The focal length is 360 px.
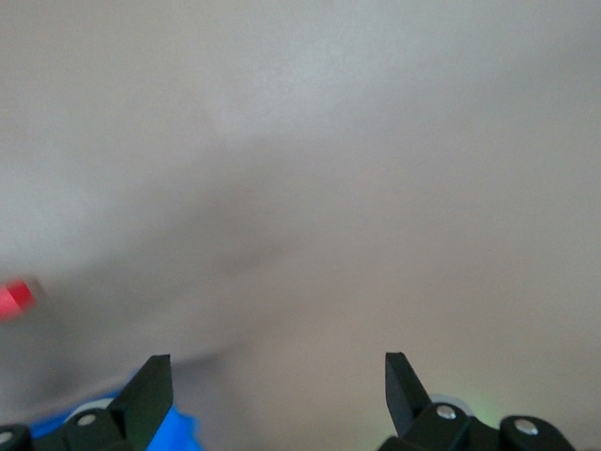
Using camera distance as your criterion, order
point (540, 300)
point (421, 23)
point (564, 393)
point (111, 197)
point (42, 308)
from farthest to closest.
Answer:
point (564, 393) > point (540, 300) > point (42, 308) > point (111, 197) > point (421, 23)

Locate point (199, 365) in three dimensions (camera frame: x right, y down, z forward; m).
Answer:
(-0.176, 0.235, 0.616)

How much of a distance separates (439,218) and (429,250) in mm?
54

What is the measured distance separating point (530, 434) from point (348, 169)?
0.465 m

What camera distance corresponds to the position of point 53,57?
466 mm

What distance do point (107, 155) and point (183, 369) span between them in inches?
14.47

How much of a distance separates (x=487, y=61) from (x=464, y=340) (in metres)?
0.453

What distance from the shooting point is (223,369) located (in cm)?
62.2

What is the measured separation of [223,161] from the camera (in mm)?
519

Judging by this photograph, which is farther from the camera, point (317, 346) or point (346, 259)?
point (317, 346)

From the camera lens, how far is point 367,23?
0.480 meters

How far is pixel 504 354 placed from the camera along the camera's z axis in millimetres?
654

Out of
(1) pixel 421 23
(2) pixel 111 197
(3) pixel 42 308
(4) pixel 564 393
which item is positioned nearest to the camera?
(1) pixel 421 23

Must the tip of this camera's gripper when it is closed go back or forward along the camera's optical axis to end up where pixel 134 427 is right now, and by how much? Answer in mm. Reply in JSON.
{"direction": "back", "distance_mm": 46}

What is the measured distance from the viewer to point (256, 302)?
588 millimetres

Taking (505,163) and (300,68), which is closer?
(300,68)

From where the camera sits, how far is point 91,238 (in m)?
0.539

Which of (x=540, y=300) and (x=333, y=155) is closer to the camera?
(x=333, y=155)

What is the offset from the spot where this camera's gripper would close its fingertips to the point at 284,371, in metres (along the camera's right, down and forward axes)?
(-0.022, 0.192, 0.467)

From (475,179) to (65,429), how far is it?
57.6 centimetres

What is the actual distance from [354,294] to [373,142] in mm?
244

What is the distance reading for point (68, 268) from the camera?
0.550 metres

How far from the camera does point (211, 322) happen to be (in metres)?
0.594

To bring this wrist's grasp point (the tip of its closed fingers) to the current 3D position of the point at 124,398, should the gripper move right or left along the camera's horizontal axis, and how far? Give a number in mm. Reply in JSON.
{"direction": "left", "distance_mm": 46}

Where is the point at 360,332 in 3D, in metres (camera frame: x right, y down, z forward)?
(0.097, 0.179, 0.618)

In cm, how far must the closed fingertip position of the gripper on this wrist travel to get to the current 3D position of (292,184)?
39.2

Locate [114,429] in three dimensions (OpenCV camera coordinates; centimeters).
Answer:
(-5.3, 5.6, 10.0)
